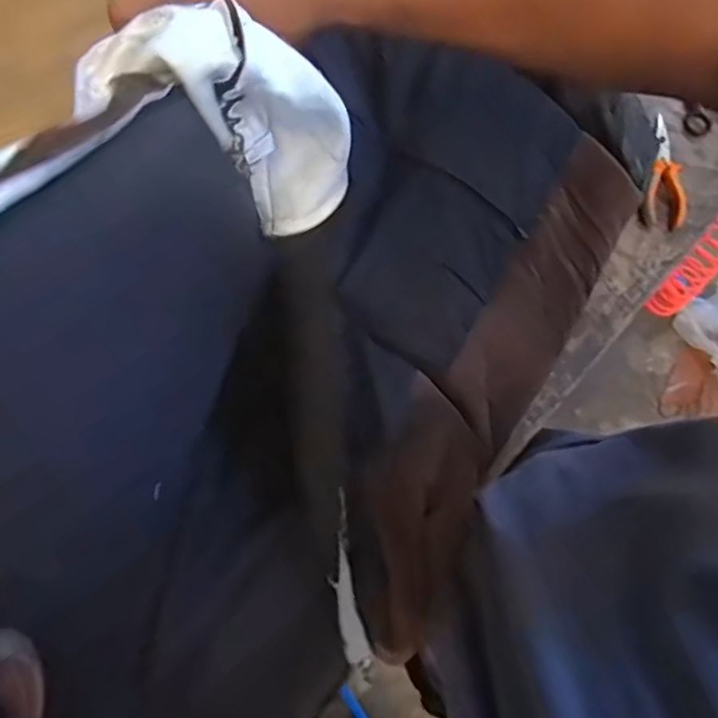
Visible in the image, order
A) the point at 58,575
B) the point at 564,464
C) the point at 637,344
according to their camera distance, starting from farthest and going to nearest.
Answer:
1. the point at 637,344
2. the point at 564,464
3. the point at 58,575

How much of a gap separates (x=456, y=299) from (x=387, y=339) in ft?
0.29

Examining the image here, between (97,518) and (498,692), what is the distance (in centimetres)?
21.9

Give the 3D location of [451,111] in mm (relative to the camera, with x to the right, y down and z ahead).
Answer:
(105, -279, 603)

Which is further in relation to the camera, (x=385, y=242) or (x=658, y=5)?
(x=385, y=242)

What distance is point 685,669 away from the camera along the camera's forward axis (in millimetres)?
220

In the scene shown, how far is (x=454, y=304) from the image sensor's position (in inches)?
24.07

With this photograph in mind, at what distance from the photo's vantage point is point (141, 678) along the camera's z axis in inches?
16.12

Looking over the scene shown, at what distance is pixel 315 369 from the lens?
1.424 ft

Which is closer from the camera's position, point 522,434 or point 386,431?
point 386,431

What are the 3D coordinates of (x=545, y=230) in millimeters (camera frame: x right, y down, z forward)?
(214, -150, 630)

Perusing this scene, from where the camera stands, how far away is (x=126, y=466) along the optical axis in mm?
270

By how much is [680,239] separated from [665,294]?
78.3 centimetres

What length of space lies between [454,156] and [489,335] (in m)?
0.21

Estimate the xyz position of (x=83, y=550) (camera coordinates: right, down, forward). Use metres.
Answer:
(-0.104, 0.070, 0.232)

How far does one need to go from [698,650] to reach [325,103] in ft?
1.01

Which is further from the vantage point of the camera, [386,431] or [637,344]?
[637,344]

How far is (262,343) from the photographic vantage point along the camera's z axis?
41.8 cm

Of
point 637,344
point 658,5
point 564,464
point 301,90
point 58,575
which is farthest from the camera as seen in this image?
point 637,344

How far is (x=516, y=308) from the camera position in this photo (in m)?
0.62

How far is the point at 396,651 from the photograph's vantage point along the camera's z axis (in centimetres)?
48.1

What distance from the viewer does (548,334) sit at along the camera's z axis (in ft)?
2.08

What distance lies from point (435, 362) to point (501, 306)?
3.77 inches
